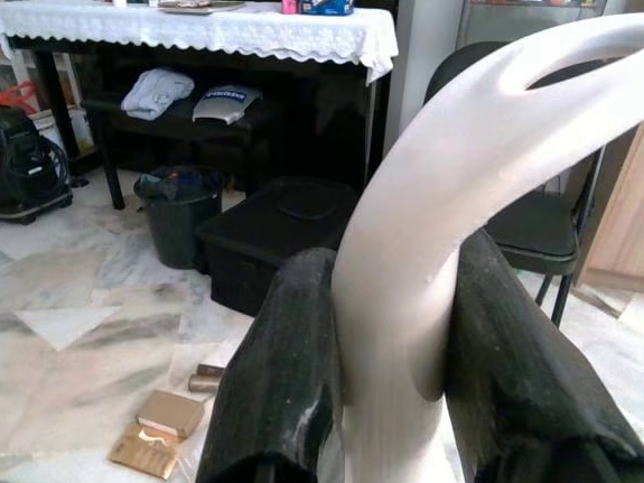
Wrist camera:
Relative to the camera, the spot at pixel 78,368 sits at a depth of 103.5 centimeters.
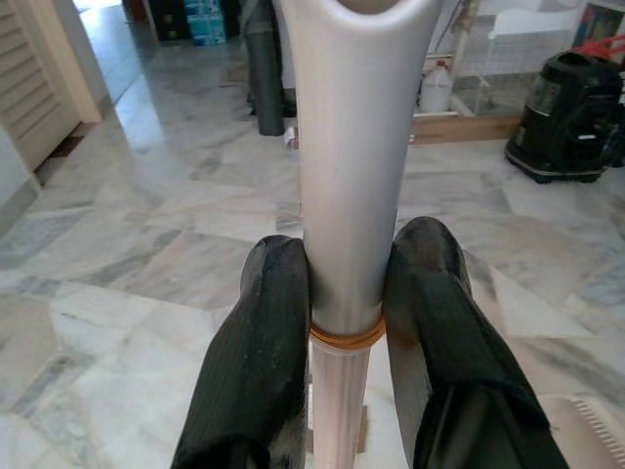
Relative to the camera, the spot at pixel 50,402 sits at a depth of 85.8 centimeters.
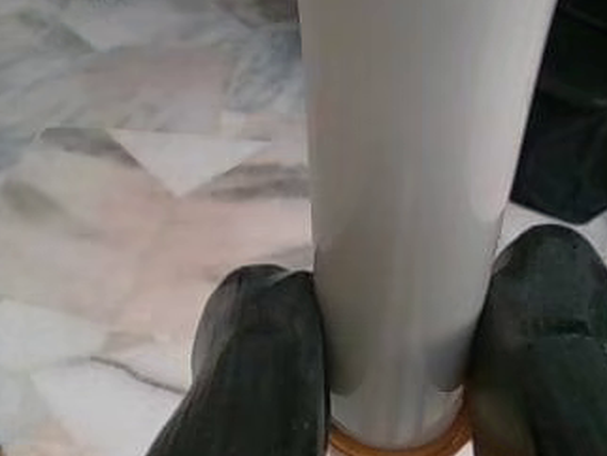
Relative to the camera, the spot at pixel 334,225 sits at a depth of 7.9 centimeters.
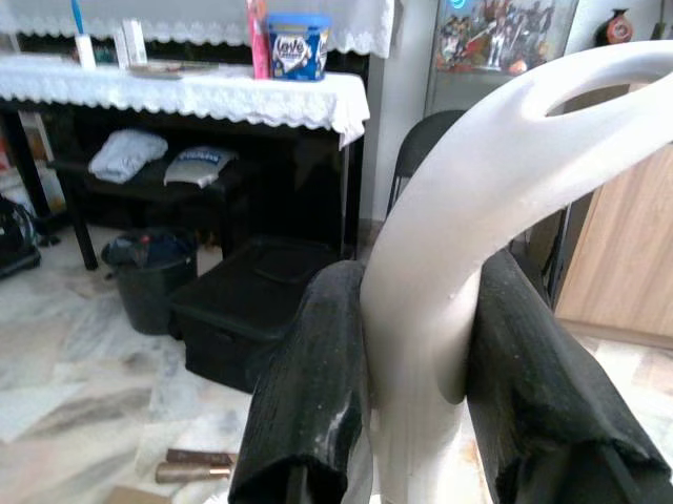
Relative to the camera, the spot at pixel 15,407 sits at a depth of 99.6 centimeters.
